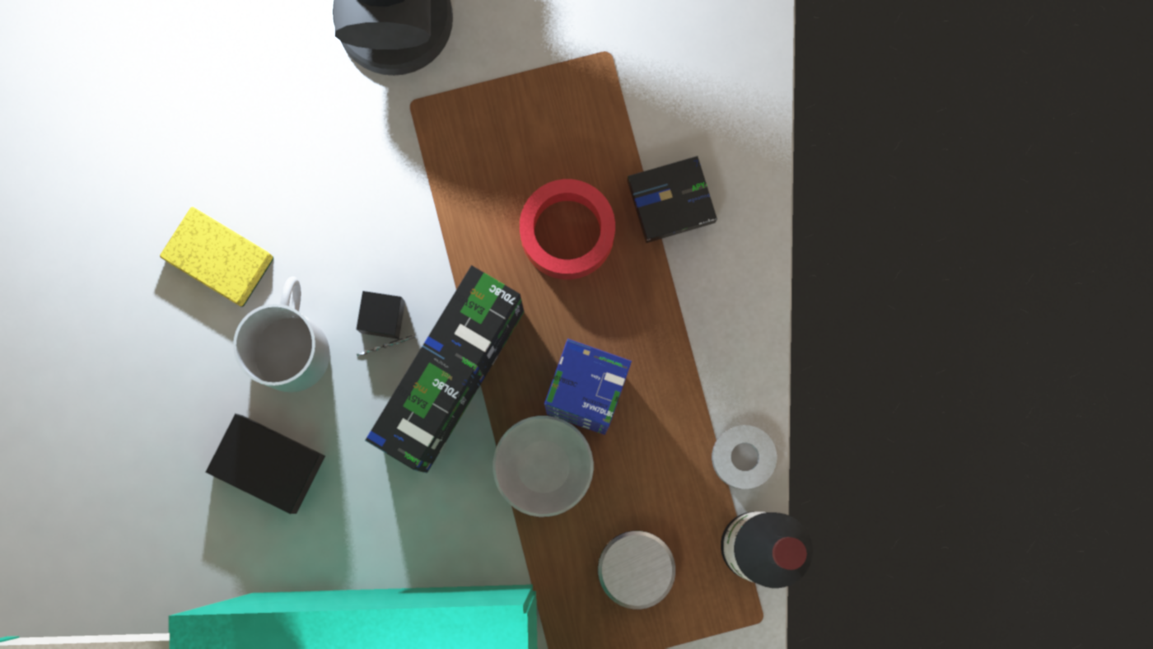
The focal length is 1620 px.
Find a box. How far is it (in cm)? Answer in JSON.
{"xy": [265, 464], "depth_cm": 178.3}
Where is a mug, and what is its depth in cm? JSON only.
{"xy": [282, 344], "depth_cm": 183.9}
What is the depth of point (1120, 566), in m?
2.491
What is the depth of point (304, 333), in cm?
184.0
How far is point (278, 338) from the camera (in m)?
1.840
